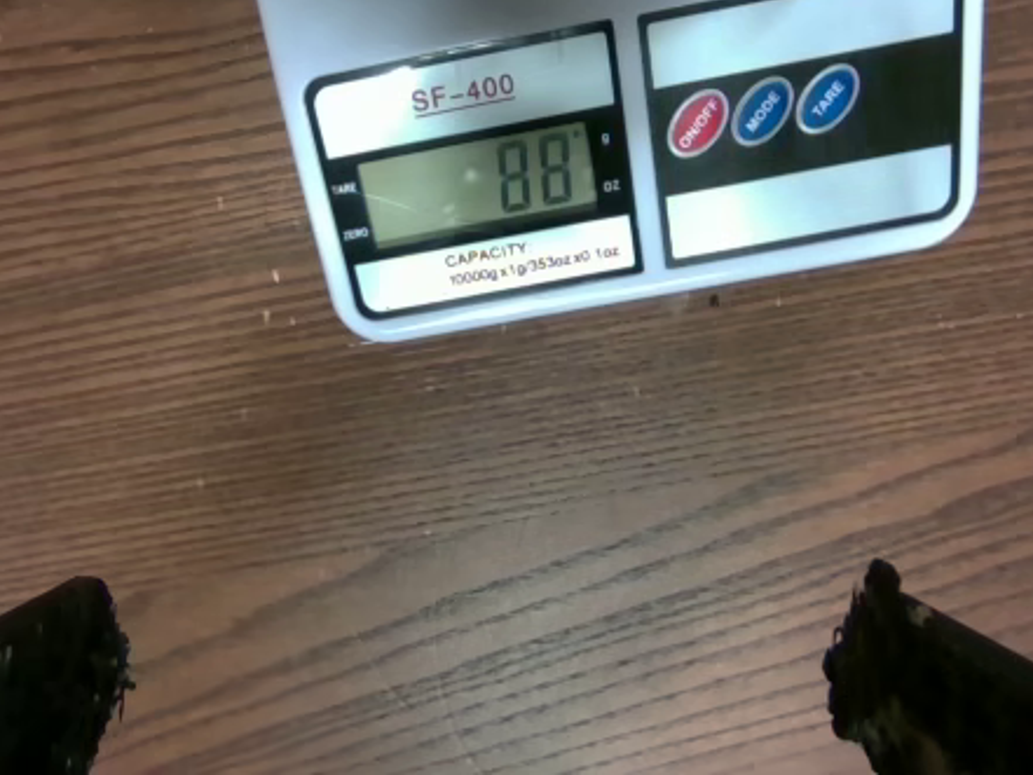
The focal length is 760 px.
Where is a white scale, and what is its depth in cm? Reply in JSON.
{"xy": [614, 118], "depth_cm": 16.8}
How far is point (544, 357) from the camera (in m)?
0.199
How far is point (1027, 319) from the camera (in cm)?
19.5
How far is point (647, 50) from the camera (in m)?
0.163
